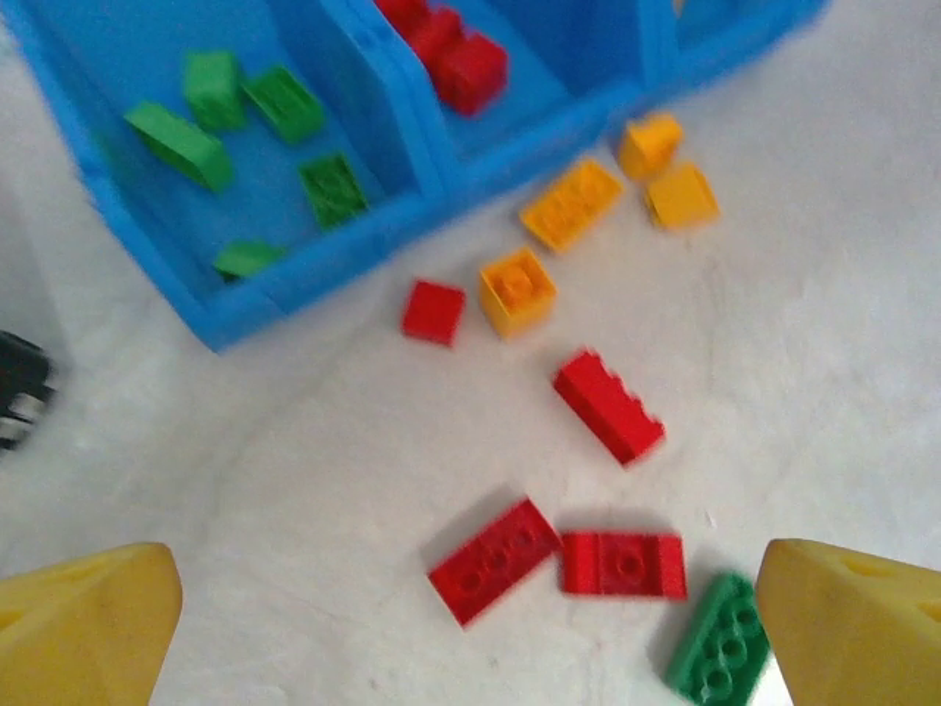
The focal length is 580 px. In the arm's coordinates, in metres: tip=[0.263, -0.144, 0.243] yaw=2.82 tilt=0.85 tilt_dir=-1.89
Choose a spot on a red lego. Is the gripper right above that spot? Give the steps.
Red lego: pixel (518, 540)
Going straight down, the gripper lands at: (465, 589)
Offset right in the picture: about 0.027 m
Offset up in the picture: about 0.023 m
Picture right, in the arm's axes = (cos(yaw), sin(yaw)) = (cos(2.82), sin(2.82)) = (-0.949, 0.316)
Picture up, in the arm's axes = (-sin(yaw), cos(yaw)) = (-0.316, -0.949)
Move = offset right * picture right + offset up * picture up = 0.027 * (-0.949, 0.316) + 0.023 * (-0.316, -0.949) = (-0.033, -0.013) m
Target = tip + move = (0.263, -0.144) + (-0.033, -0.013) = (0.230, -0.157) m
Distance to move = sqrt((-0.033)^2 + (-0.013)^2) = 0.035 m
Lined up (within 0.02 m)? 0.035 >= 0.02, so no
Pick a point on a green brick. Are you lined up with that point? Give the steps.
Green brick: pixel (334, 194)
Going straight down, the gripper lands at: (465, 589)
Offset right in the picture: about -0.080 m
Offset up in the picture: about 0.226 m
Picture right, in the arm's axes = (cos(yaw), sin(yaw)) = (cos(2.82), sin(2.82)) = (-0.949, 0.316)
Picture up, in the arm's axes = (-sin(yaw), cos(yaw)) = (-0.316, -0.949)
Move = offset right * picture right + offset up * picture up = -0.080 * (-0.949, 0.316) + 0.226 * (-0.316, -0.949) = (0.005, -0.240) m
Target = tip + move = (0.263, -0.144) + (0.005, -0.240) = (0.268, -0.384) m
Distance to move = sqrt(0.005^2 + (-0.240)^2) = 0.240 m
Lined up (within 0.02 m)? 0.240 >= 0.02, so no
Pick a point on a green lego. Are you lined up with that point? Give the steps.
Green lego: pixel (721, 658)
Going straight down, the gripper lands at: (465, 589)
Offset right in the picture: about 0.121 m
Offset up in the picture: about -0.031 m
Picture right, in the arm's axes = (cos(yaw), sin(yaw)) = (cos(2.82), sin(2.82)) = (-0.949, 0.316)
Picture up, in the arm's axes = (-sin(yaw), cos(yaw)) = (-0.316, -0.949)
Move = offset right * picture right + offset up * picture up = 0.121 * (-0.949, 0.316) + (-0.031) * (-0.316, -0.949) = (-0.105, 0.068) m
Target = tip + move = (0.263, -0.144) + (-0.105, 0.068) = (0.158, -0.076) m
Distance to move = sqrt((-0.105)^2 + 0.068^2) = 0.125 m
Lined up (within 0.02 m)? 0.125 >= 0.02, so no
